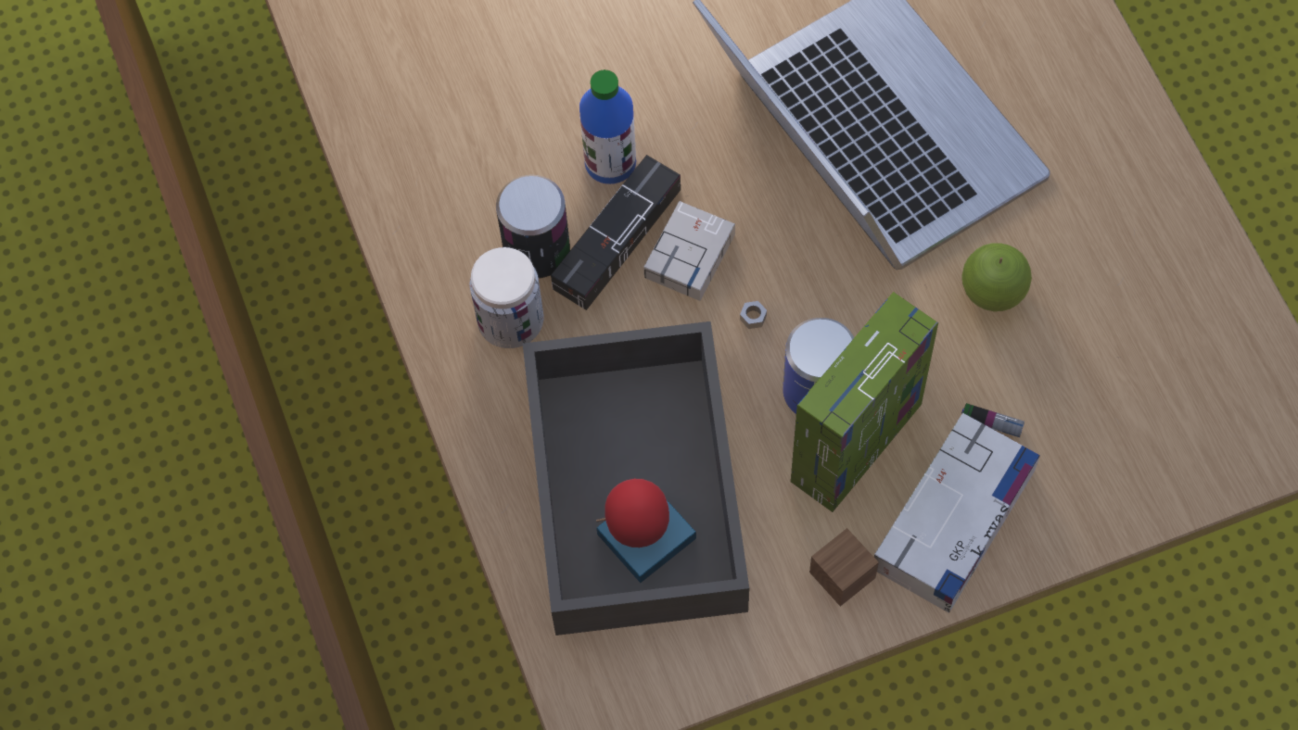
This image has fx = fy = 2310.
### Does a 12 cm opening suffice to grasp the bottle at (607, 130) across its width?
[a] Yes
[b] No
a

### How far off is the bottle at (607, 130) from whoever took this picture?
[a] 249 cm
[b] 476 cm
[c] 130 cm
a

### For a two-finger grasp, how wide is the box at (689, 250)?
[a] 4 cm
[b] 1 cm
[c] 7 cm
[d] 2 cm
c

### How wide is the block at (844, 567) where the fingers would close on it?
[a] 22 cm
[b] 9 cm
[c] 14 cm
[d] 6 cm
d

